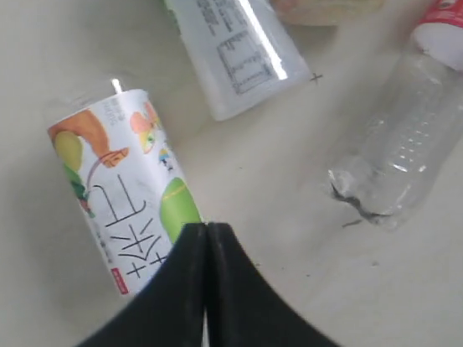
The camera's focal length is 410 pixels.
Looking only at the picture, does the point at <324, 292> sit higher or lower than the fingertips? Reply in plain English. The point at <324, 292> is lower in the picture.
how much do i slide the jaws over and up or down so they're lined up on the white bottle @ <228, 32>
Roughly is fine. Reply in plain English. 0 in right and 2 in up should do it.
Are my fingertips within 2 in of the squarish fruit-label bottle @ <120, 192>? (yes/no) no
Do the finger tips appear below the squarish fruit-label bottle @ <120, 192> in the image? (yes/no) Yes.
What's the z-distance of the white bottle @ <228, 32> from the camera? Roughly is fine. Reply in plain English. Depth: 9 in.
